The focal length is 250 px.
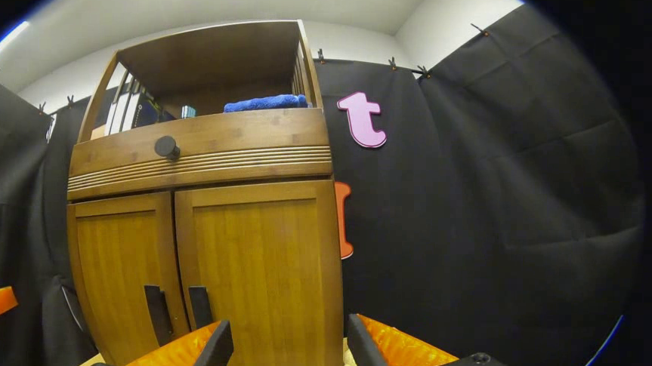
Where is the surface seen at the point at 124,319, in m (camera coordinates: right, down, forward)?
(-0.386, 0.292, 0.276)

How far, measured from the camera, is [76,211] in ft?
0.964

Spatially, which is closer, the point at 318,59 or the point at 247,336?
the point at 247,336

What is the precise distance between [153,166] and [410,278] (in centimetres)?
95.0

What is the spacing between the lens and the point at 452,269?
35.19 inches

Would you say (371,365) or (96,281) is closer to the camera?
(371,365)

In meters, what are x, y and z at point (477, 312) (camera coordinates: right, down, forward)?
(0.641, 0.528, 0.701)

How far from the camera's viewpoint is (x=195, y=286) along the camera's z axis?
329mm

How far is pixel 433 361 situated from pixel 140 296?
1.550 ft

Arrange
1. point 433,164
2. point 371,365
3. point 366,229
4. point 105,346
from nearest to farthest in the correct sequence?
1. point 371,365
2. point 105,346
3. point 366,229
4. point 433,164

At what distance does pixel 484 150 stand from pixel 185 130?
100.2cm

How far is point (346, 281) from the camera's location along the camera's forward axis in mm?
818

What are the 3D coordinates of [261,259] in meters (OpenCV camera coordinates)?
(-0.104, 0.143, 0.369)

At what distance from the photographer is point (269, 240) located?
0.378m

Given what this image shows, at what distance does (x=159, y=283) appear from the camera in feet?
1.038

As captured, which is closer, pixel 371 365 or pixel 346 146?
pixel 371 365

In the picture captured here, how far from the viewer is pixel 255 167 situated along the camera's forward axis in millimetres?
398

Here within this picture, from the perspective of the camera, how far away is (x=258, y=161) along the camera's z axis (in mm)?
402

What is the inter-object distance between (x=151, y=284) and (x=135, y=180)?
0.220 meters

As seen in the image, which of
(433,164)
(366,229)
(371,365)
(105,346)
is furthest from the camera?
(433,164)

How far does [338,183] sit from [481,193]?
0.581 m

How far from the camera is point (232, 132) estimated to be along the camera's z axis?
0.408 m

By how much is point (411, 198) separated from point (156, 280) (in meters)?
0.904
